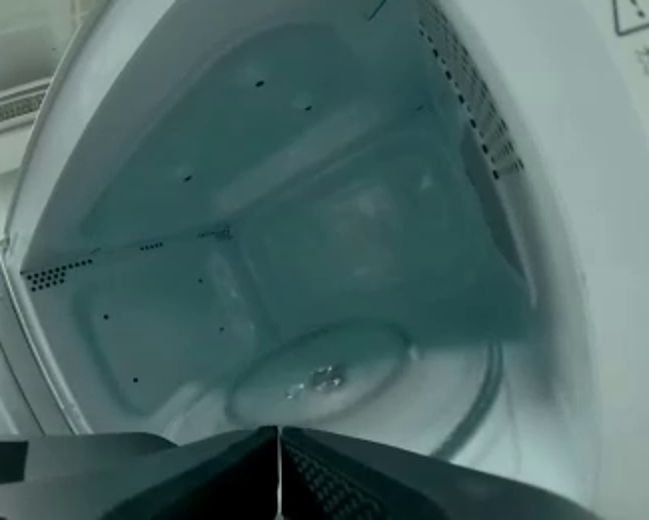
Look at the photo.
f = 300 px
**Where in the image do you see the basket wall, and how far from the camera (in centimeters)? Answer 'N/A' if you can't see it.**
N/A

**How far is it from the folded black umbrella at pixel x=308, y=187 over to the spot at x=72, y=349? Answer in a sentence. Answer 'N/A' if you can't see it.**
N/A

**Work out how far the spot at x=60, y=163 is from the camera's viewpoint. Answer in a sentence.**
It's about 9.7cm away.

